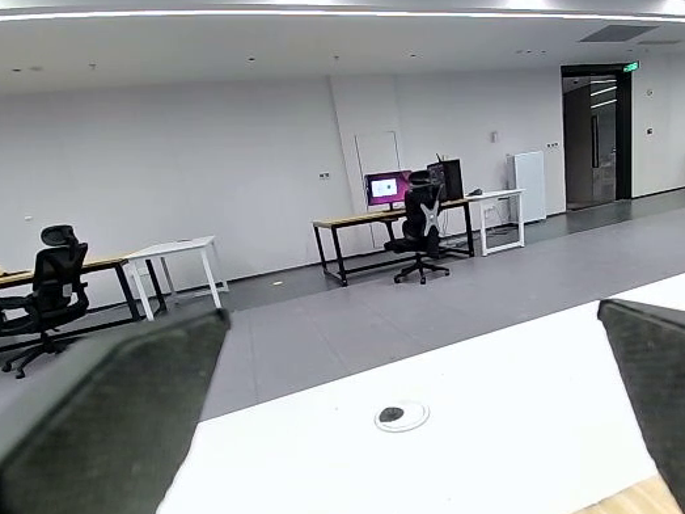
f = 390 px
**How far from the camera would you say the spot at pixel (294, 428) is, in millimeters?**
I'd say 422 millimeters.

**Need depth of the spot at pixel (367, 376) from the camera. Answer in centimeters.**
50.5 centimeters.

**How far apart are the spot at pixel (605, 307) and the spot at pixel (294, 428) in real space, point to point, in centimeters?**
It comes to 39.7 centimeters.

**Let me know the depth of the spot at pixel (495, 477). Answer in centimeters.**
It's about 29.3 centimeters away.

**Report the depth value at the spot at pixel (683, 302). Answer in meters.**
The depth is 0.563 meters.

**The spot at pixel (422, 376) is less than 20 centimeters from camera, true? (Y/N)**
N

